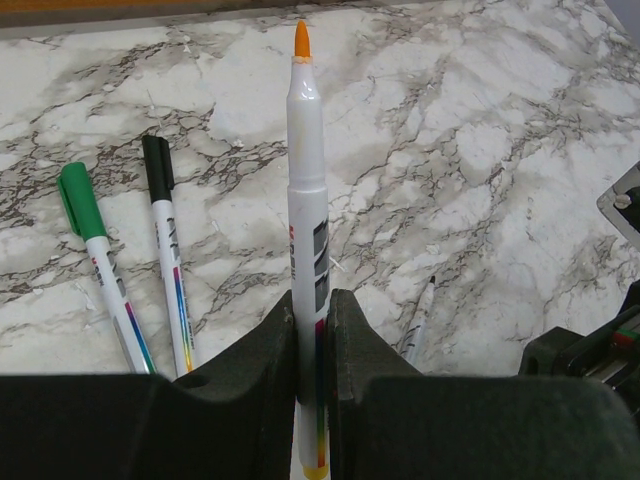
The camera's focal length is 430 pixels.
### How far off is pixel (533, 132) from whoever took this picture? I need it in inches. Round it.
About 16 inches

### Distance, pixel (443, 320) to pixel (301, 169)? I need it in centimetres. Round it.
About 21 centimetres

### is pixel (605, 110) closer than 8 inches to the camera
No

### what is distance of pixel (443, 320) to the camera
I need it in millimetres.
About 279 millimetres

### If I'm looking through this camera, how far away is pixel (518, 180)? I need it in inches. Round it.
About 14 inches

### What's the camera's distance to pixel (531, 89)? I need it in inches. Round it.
About 17 inches

